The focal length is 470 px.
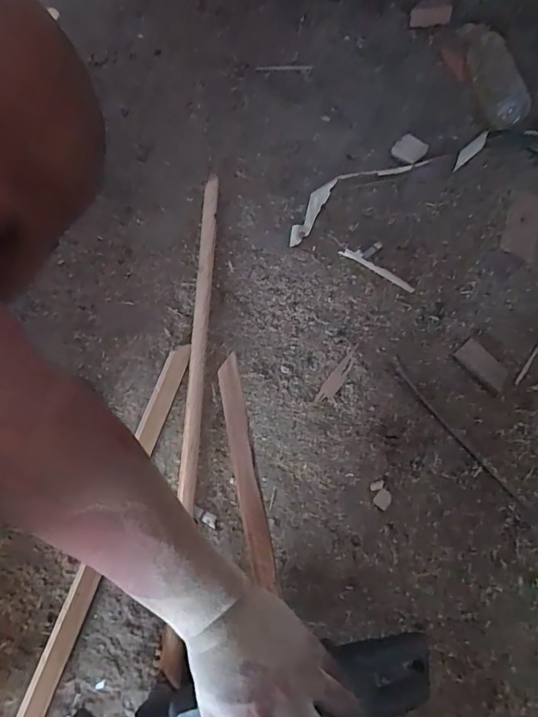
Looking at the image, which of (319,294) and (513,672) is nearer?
(513,672)

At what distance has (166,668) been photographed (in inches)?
18.15

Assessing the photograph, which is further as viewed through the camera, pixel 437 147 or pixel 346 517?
pixel 437 147

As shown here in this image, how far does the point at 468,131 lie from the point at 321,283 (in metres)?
0.341

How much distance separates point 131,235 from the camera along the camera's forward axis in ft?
2.151

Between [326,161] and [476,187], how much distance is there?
220mm

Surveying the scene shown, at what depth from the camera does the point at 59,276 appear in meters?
0.637

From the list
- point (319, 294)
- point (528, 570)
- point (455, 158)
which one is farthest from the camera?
point (455, 158)

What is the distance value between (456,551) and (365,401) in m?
0.190

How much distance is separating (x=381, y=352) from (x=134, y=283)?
0.333 m

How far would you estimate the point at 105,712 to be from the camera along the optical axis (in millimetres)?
456

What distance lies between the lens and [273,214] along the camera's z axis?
0.669 m

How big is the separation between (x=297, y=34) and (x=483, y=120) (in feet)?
1.098

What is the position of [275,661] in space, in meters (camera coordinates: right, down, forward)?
(0.005, 0.216, 0.336)

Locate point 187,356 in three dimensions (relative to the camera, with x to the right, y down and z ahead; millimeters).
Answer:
(-100, -2, 580)

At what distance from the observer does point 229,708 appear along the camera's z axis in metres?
0.322

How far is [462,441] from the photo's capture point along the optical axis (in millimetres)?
551

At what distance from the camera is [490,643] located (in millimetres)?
465

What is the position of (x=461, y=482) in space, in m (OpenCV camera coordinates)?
(0.218, 0.141, 0.535)

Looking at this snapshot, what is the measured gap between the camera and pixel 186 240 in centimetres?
65.0

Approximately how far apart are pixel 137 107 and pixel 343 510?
701mm

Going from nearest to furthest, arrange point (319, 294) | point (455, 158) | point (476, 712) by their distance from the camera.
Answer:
1. point (476, 712)
2. point (319, 294)
3. point (455, 158)

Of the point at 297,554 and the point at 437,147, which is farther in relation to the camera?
the point at 437,147
